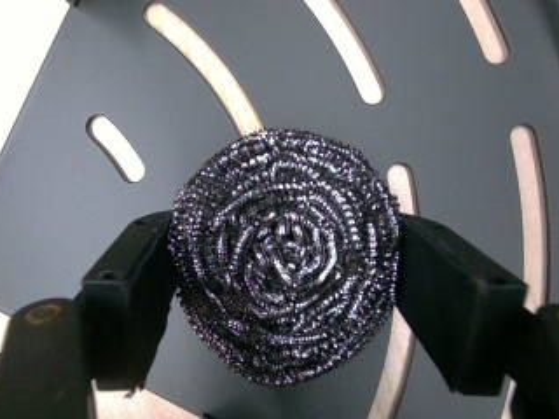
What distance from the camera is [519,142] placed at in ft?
0.42

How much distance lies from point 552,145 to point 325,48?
0.08 meters

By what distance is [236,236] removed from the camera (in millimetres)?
73

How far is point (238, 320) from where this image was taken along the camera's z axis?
7.4cm

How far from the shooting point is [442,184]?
0.13m

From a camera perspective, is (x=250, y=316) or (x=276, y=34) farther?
(x=276, y=34)

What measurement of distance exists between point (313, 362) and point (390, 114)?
83 mm

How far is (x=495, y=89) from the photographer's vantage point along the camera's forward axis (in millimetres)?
126

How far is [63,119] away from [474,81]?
0.13 meters

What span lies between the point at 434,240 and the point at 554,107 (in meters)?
0.08

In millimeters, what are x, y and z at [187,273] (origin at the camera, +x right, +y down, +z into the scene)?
(-19, 13, 75)

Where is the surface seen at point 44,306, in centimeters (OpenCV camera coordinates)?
(-4.2, 1.7, 6.4)

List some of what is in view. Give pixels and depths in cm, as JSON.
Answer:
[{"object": "steel wool scourer", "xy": [283, 254], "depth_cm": 7.4}]

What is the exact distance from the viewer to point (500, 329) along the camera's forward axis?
0.221 feet

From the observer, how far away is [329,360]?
0.255 feet

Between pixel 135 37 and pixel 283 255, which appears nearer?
pixel 283 255

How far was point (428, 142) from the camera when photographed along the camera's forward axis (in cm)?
12.6
